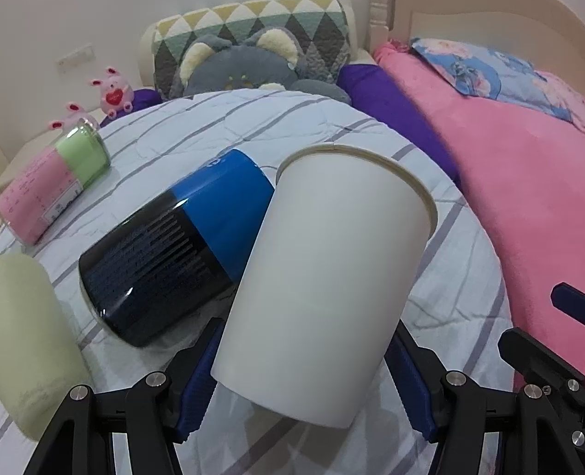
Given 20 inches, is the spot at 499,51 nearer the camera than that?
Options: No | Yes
No
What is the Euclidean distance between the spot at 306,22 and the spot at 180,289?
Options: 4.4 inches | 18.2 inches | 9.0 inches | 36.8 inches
36.8 inches
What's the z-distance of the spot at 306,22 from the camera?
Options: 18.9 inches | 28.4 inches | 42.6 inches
28.4 inches
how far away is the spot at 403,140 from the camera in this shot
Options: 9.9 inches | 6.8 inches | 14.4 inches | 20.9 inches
9.9 inches
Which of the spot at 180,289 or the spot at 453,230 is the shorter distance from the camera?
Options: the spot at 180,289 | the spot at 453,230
the spot at 180,289
